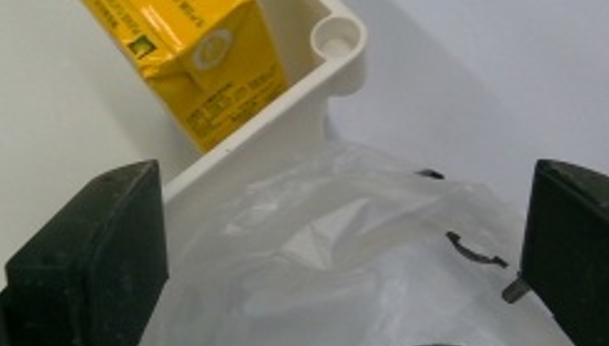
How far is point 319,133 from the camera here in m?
0.216

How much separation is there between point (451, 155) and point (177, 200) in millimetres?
128

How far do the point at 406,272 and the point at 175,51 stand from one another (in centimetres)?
13.4

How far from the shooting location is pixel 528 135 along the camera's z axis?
0.788 ft

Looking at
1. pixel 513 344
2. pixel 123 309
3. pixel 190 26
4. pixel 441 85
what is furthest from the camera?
pixel 441 85

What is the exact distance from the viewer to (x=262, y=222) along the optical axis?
0.166m

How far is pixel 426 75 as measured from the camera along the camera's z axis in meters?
0.259

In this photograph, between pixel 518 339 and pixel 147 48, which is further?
pixel 518 339

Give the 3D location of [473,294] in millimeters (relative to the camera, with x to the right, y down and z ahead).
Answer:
(70, 51, 222)

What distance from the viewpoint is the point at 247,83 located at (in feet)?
0.614

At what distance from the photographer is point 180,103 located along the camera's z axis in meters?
0.173

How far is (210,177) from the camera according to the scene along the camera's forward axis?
0.178 meters

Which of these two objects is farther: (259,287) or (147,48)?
(259,287)

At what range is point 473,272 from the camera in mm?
224

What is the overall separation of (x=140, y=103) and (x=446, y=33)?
157 mm

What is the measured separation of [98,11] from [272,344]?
14.4 cm

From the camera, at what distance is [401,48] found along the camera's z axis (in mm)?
266

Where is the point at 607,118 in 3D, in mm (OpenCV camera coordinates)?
(135, -24, 237)

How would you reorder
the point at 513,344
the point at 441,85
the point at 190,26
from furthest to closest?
the point at 441,85, the point at 513,344, the point at 190,26

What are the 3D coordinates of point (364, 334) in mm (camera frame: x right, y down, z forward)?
(25, 68, 225)

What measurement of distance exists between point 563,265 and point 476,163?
15.6cm

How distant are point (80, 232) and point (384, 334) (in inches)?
6.81

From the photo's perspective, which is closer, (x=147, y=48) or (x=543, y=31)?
(x=147, y=48)
